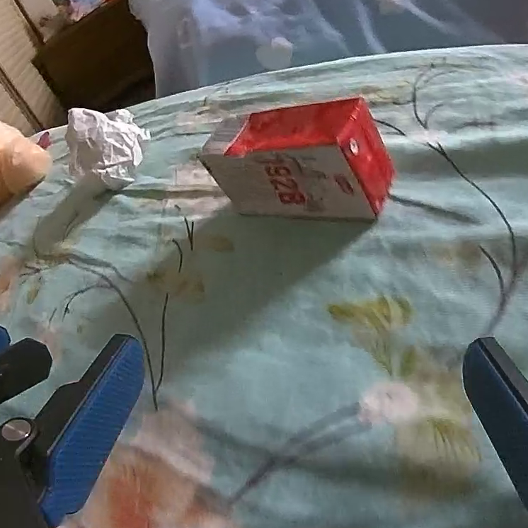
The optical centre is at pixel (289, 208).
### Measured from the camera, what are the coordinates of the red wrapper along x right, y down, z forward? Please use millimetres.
(5, -25, 182)

